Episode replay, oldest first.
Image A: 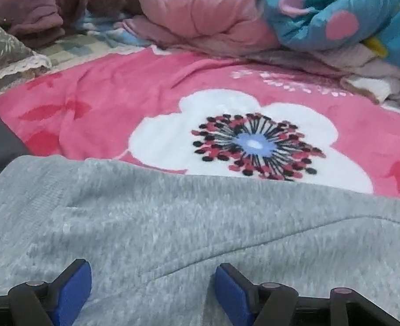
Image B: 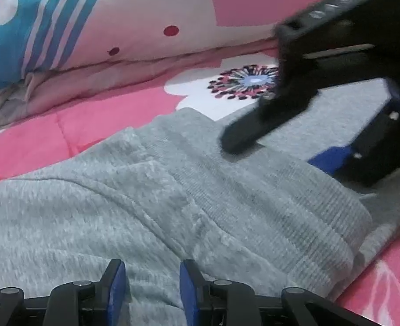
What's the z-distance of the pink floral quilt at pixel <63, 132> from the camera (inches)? 16.2in.
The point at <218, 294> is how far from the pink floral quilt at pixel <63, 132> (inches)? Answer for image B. roughly 14.6in
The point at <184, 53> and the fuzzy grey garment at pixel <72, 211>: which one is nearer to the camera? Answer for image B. That's the fuzzy grey garment at pixel <72, 211>.
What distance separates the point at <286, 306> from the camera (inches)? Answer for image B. Around 3.4in.
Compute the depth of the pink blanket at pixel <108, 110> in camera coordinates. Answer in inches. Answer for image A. I'd say 14.5in.
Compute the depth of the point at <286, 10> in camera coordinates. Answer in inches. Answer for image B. Estimated at 19.0in.
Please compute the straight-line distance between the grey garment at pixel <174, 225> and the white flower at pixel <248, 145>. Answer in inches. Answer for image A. The distance is about 6.9in.
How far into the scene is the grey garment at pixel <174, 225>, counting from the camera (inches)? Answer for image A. 6.6in or so.
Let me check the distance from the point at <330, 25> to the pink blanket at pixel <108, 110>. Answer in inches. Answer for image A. It comes to 14.5in.
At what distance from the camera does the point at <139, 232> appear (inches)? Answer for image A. Depth: 6.4in.
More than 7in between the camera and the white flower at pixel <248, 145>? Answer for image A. Yep.
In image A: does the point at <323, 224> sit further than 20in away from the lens Nope.
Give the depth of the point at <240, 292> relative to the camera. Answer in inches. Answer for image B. 3.8in or so.
